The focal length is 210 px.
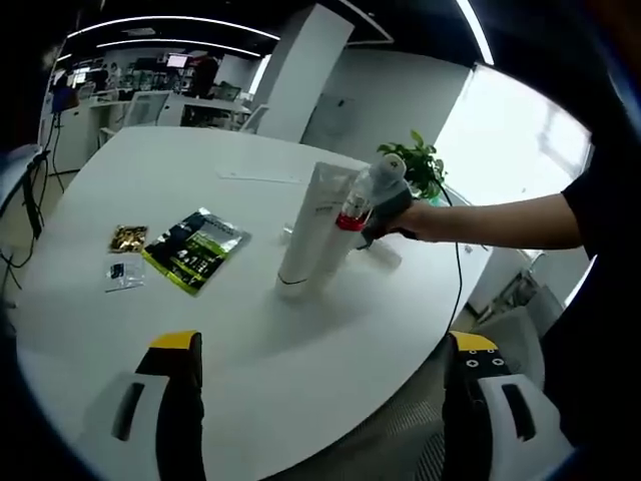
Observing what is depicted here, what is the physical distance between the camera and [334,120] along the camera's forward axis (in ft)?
10.632

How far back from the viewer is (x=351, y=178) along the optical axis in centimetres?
21.2

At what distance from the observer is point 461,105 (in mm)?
1800

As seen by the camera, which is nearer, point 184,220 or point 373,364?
point 373,364

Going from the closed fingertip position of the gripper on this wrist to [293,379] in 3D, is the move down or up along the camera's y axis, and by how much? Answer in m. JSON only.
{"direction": "down", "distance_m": 0.101}

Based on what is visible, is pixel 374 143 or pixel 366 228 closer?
pixel 366 228

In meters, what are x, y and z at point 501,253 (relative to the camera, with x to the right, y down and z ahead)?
(1.894, 0.136, 1.683)

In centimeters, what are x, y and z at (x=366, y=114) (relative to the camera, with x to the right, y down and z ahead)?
(63.1, -190.7, 277.8)

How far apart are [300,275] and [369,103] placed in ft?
10.863

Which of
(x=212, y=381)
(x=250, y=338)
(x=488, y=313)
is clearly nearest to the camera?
(x=212, y=381)

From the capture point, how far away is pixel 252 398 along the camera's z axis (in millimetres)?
159

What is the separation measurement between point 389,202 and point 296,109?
119.53 inches

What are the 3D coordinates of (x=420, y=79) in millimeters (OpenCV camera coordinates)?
(1307, -2195, 2056)

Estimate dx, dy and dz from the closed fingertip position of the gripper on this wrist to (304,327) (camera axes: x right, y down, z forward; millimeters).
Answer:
(-23, 61, 133)

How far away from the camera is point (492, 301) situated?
66.13 inches

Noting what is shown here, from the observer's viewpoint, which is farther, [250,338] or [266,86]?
[266,86]

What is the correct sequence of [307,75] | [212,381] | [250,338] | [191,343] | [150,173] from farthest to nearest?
[307,75]
[150,173]
[250,338]
[212,381]
[191,343]

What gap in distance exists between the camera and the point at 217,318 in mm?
215

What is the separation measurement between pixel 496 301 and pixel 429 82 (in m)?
2.775

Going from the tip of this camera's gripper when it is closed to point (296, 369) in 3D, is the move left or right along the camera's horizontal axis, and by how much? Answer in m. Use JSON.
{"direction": "left", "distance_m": 0.028}

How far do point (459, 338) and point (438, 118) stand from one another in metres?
2.837

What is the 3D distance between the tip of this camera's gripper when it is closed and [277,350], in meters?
0.130

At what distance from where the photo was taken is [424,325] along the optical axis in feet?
1.124

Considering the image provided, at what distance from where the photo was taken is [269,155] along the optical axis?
76.9 cm

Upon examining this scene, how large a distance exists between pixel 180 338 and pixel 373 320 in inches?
11.15

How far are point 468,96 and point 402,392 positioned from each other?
116.61 inches

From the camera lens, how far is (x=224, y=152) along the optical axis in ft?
2.060
